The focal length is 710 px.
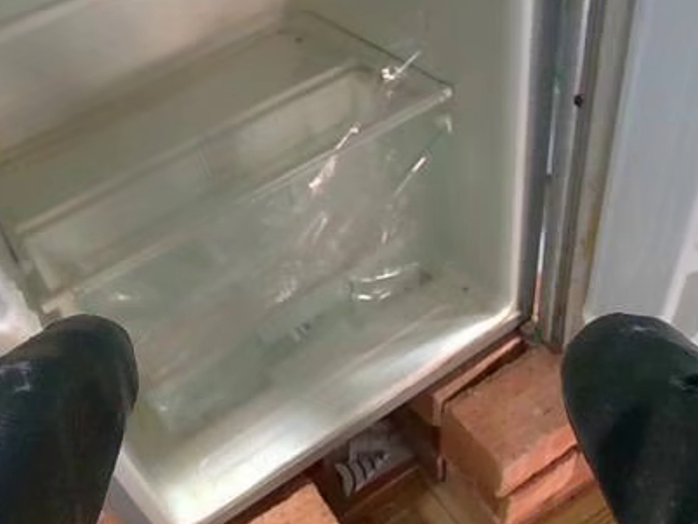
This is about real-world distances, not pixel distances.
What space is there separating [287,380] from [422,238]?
20.4 cm

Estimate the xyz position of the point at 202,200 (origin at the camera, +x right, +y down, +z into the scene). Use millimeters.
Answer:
(-134, -55, 642)

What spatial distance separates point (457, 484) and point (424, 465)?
58 millimetres

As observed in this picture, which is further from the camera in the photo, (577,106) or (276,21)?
(276,21)

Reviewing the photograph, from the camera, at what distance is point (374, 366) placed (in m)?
0.71

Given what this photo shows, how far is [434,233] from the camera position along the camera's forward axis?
0.75m

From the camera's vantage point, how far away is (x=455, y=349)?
719 millimetres

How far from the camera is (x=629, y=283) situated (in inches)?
25.10

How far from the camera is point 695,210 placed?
545 millimetres

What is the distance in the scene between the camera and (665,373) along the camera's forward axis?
80 mm

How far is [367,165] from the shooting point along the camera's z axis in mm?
645

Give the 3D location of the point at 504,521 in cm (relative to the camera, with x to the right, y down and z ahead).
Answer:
(16.6, 27.8, 74.2)

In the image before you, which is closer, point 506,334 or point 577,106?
point 577,106

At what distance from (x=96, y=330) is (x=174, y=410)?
1.960ft

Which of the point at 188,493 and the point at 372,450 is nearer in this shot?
the point at 188,493

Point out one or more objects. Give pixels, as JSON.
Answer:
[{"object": "clear plastic crisper drawer", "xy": [256, 196]}]

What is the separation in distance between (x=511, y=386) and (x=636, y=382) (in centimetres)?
66.6

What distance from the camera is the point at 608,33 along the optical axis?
509 millimetres
